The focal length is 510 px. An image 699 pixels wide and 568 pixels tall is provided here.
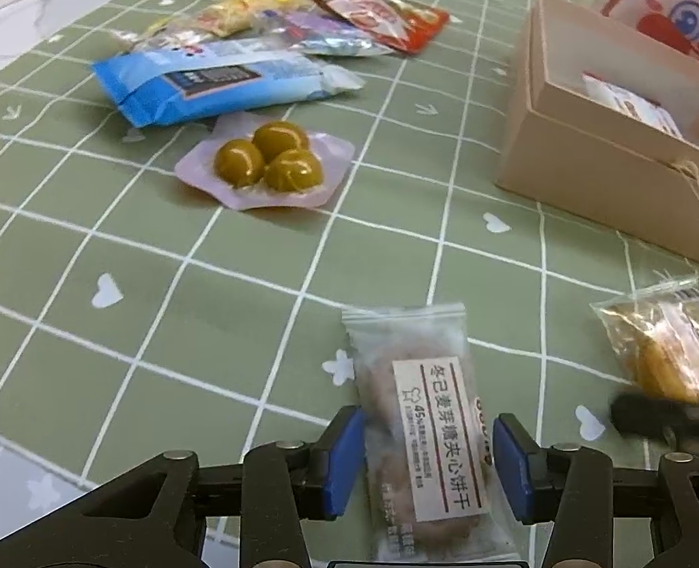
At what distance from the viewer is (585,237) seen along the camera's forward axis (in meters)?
0.244

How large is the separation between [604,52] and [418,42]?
0.503 feet

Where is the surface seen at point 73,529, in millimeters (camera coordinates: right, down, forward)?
(-46, 38, 66)

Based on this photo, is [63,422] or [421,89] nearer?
[63,422]

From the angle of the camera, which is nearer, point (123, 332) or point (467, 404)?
point (467, 404)

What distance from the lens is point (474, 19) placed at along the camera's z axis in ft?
1.430

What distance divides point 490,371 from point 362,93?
0.202m

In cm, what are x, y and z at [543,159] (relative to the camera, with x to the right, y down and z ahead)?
(9.8, -6.5, 24.4)

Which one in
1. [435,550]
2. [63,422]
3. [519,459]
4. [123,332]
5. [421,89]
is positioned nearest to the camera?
[519,459]

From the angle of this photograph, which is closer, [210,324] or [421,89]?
[210,324]

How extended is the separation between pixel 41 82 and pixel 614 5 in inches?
19.03

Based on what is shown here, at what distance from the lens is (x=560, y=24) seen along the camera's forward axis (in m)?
0.347

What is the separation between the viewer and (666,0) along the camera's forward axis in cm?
34.1

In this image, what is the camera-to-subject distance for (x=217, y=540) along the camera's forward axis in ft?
0.434

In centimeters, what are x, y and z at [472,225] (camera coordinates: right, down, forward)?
(5.8, -2.8, 23.7)

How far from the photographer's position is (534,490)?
9.0 cm

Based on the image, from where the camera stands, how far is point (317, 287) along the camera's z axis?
0.201 m

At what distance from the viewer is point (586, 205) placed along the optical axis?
9.97 inches

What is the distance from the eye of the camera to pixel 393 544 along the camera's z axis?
129mm

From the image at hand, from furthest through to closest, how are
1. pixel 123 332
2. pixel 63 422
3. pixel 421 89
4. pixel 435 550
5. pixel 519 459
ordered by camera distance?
pixel 421 89 > pixel 123 332 > pixel 63 422 > pixel 435 550 > pixel 519 459

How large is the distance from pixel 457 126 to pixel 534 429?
0.640ft

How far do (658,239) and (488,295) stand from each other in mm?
125

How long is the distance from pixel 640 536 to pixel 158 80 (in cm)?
29.5
